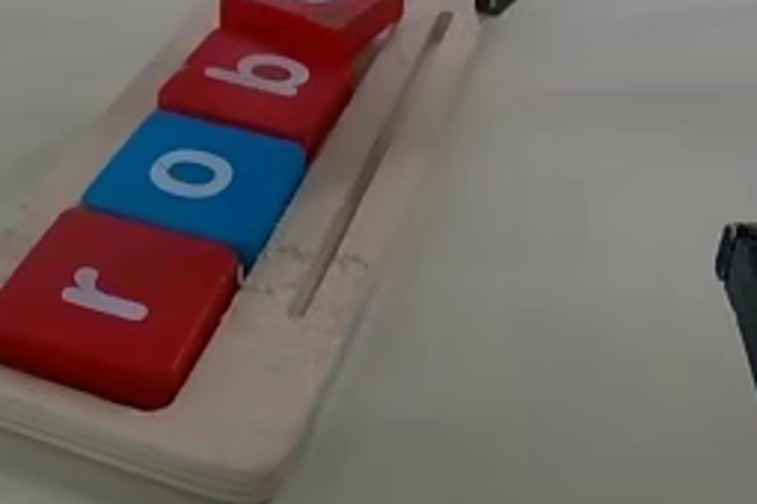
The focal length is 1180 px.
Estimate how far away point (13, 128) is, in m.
0.245
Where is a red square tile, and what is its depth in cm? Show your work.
Pixel: (114, 306)
Opposite edges: (17, 272), (208, 336)
Size in pixels = √((208 − 17)² + (336 − 272)²) = 201 px
Actual size ≈ 3.3 cm
Distance = focal length × actual size / size in pixels = 1180 × 3.3 / 201 = 19.4 cm
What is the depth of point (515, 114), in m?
0.257
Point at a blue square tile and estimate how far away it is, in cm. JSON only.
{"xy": [200, 179], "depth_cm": 20.9}
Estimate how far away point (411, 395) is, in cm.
19.0
